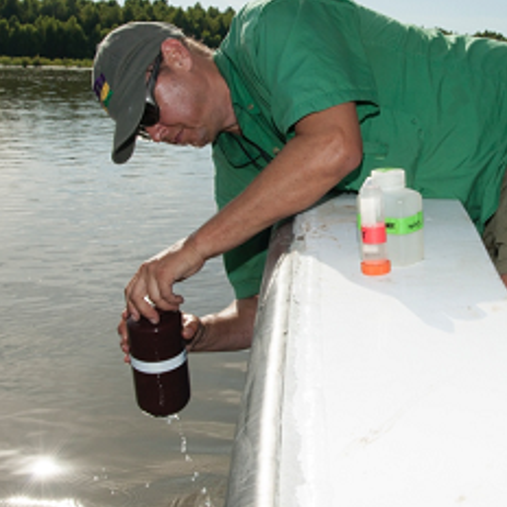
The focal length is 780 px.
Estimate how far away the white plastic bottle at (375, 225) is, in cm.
156.6
